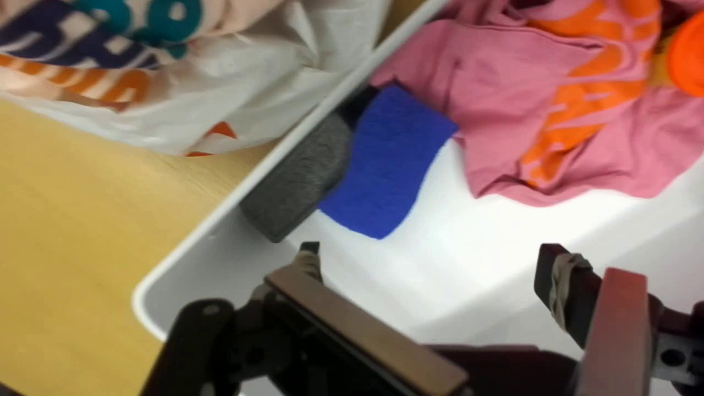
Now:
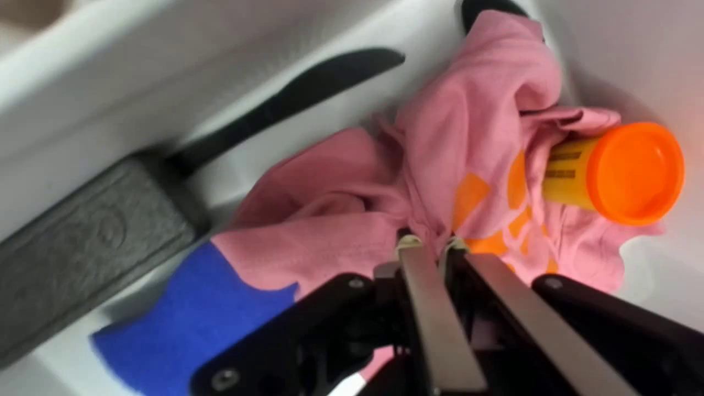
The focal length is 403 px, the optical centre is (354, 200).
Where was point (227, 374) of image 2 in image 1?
on the gripper
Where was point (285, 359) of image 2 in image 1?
on the gripper
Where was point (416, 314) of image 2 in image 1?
on the gripper
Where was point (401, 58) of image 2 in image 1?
out of view
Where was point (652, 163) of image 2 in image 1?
out of view
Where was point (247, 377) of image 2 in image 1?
on the gripper
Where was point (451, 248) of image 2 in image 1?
on the gripper
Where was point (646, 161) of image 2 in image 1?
out of view
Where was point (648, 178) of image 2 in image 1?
out of view
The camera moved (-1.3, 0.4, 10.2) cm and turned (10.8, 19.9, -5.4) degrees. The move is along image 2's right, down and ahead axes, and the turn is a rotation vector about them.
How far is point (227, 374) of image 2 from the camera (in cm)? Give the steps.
In image 1: it moves with the camera, so can't triangulate
Estimated depth ≈ 8.2 cm
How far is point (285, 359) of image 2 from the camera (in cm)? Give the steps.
In image 1: it moves with the camera, so can't triangulate
Estimated depth ≈ 8.7 cm
